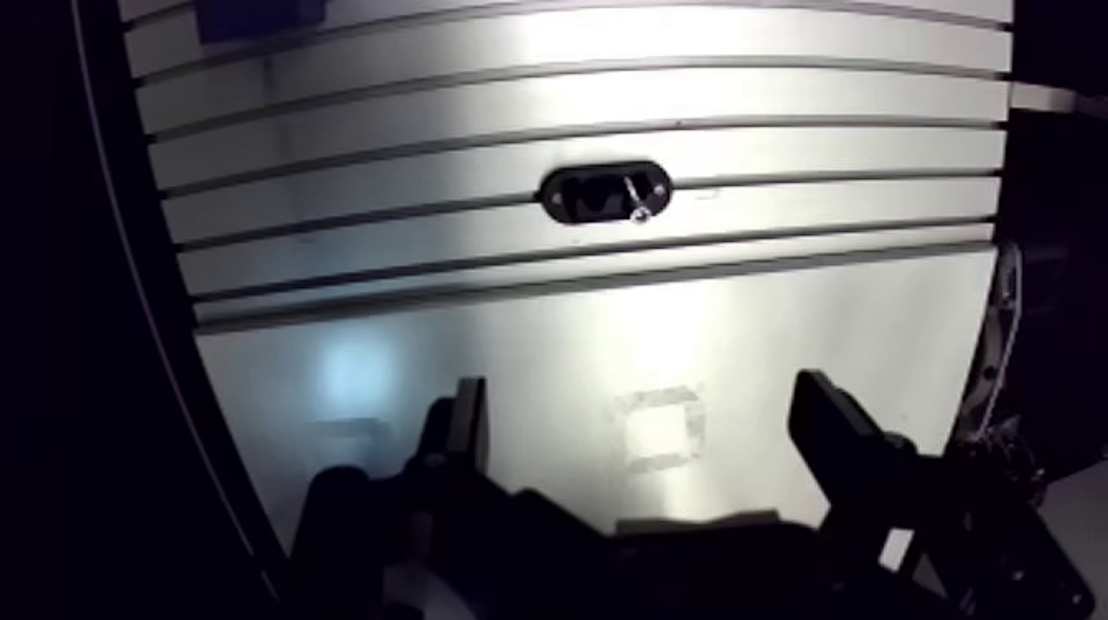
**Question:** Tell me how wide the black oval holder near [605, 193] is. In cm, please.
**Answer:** approx. 4.5 centimeters

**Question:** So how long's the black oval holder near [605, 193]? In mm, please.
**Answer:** approx. 109 millimeters

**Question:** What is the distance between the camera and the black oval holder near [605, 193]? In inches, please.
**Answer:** approx. 18.8 inches

